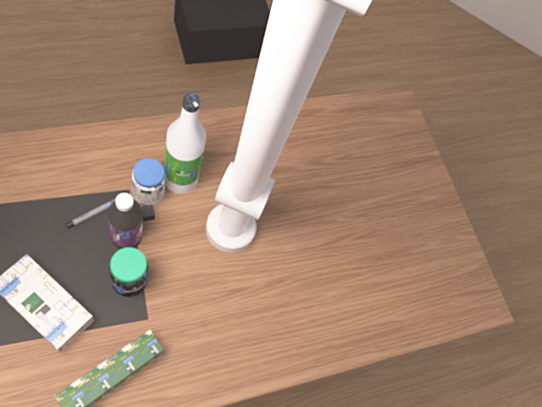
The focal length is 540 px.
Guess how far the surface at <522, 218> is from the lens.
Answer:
97.3 inches
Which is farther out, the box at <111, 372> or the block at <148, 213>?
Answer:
The block
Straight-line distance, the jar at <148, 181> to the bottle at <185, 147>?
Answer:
4.6 inches
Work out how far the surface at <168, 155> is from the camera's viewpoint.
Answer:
42.6 inches
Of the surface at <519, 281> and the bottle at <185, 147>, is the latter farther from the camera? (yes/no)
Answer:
No
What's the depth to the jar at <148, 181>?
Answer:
42.8 inches
